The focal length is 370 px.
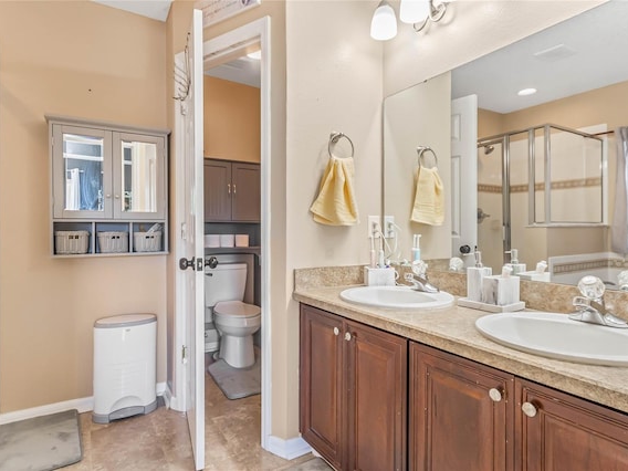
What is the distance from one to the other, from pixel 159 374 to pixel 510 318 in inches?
90.5

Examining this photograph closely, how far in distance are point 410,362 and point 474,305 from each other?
1.26 ft

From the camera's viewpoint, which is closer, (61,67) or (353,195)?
(353,195)

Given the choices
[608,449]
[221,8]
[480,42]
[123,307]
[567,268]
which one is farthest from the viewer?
[123,307]

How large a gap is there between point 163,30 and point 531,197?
2.58 m

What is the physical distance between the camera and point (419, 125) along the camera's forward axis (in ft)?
6.39

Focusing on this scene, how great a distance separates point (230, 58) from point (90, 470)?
2257mm

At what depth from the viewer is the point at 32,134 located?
2.19 metres

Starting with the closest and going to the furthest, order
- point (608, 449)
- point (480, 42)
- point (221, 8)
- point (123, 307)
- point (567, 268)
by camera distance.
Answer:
point (608, 449), point (567, 268), point (480, 42), point (221, 8), point (123, 307)

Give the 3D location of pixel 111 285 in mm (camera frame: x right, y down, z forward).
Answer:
(-1346, 335, 2440)

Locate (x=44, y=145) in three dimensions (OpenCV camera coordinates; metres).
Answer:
(-1.63, -0.54, 2.23)

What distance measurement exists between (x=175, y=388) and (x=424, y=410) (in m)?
1.79

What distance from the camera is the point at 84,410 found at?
233cm

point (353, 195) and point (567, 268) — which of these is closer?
point (567, 268)

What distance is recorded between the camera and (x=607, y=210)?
1.24m

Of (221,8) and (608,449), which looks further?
(221,8)

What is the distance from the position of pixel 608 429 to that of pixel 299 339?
4.34 feet

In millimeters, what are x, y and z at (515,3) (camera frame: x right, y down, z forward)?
(821, -942, 1485)

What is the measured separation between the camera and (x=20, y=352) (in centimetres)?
219

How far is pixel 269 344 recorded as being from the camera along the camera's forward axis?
1.91 meters

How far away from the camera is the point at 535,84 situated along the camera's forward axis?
4.71ft

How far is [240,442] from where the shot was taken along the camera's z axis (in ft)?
6.50

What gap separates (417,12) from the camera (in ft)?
5.79
